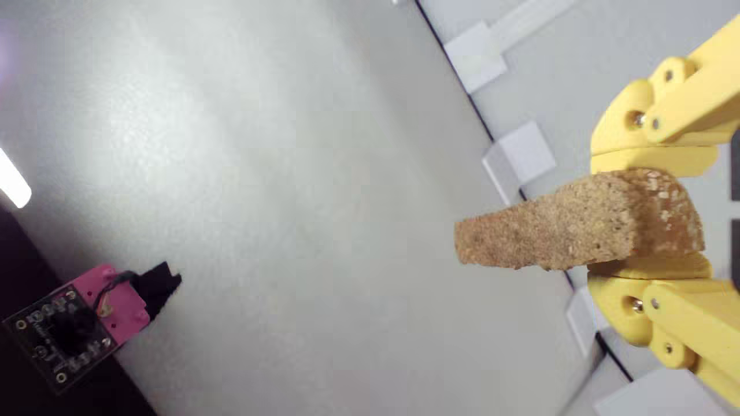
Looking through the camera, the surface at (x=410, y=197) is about 62.1cm away.
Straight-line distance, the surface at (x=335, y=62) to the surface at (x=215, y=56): 15.9cm.
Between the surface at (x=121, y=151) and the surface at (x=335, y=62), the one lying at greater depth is the surface at (x=335, y=62).
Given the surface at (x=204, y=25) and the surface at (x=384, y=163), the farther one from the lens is the surface at (x=384, y=163).
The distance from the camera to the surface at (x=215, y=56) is 52.8cm.
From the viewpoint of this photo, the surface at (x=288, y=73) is 56.3cm away.
